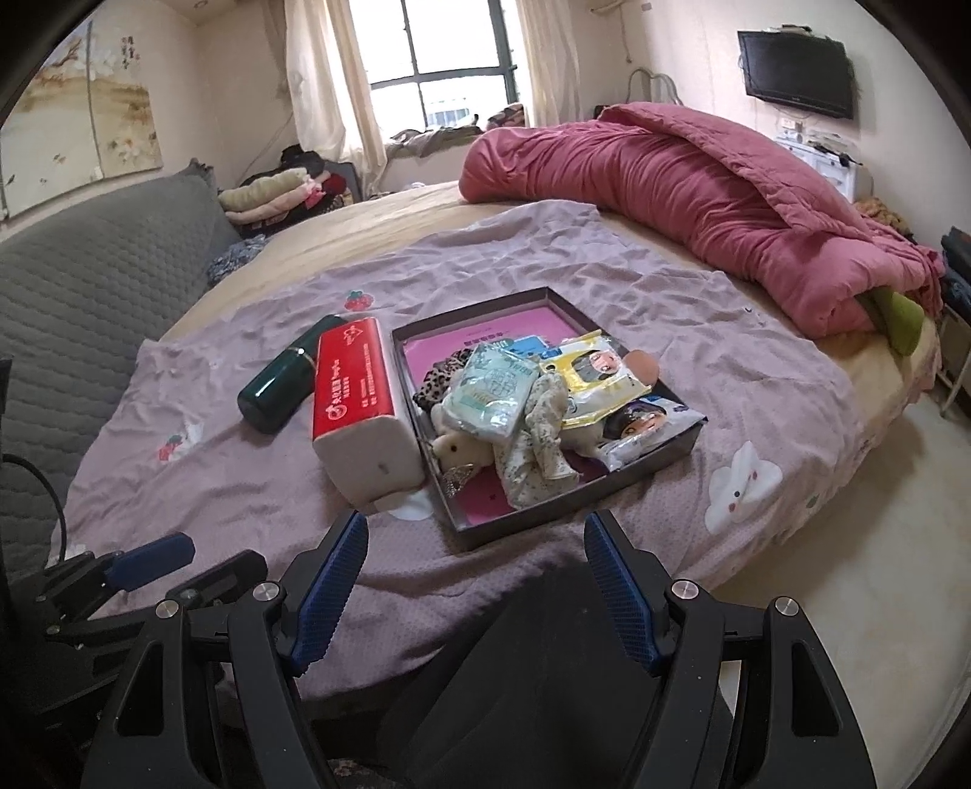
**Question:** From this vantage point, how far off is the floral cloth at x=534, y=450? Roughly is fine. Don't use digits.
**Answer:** Twenty-six centimetres

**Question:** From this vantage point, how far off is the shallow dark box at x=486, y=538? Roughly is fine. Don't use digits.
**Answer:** Twenty-six centimetres

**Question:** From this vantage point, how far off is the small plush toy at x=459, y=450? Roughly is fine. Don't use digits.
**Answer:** Twenty-nine centimetres

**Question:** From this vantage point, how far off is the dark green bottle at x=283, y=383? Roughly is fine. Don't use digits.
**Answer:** Forty-one centimetres

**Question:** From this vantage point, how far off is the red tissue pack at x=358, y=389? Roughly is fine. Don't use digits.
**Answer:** Thirty centimetres

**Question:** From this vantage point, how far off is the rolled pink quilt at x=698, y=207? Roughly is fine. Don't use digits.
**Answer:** Fifty-four centimetres

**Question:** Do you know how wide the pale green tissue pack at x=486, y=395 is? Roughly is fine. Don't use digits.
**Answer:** Five centimetres

